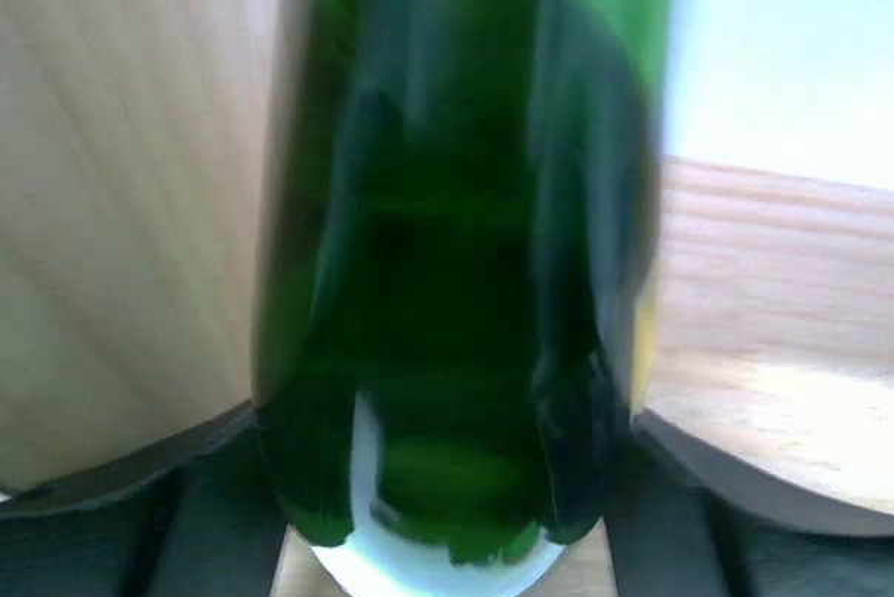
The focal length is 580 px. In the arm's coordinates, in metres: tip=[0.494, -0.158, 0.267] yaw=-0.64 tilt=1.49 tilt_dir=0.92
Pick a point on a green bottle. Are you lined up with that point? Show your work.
Green bottle: at (452, 348)
Going straight down, the gripper lands at: (448, 392)
Error right in the image ≈ -0.003 m
Error up in the image ≈ -0.021 m, after correcting for the viewing angle (in raw pixels, the point is above the landing spot)
Image right, in the arm's axes = (cos(yaw), sin(yaw)) = (cos(-0.64), sin(-0.64)) = (0.802, -0.597)
Image up, in the arm's axes = (-sin(yaw), cos(yaw)) = (0.597, 0.802)
Move = error right * image right + error up * image up = -0.003 * (0.802, -0.597) + (-0.021) * (0.597, 0.802) = (-0.015, -0.015) m
New position = tip + move = (0.494, -0.158) + (-0.015, -0.015) = (0.479, -0.173) m
Distance to move = sqrt((-0.015)^2 + (-0.015)^2) = 0.021 m
Lined up (within 0.02 m)? 0.021 >= 0.02, so no
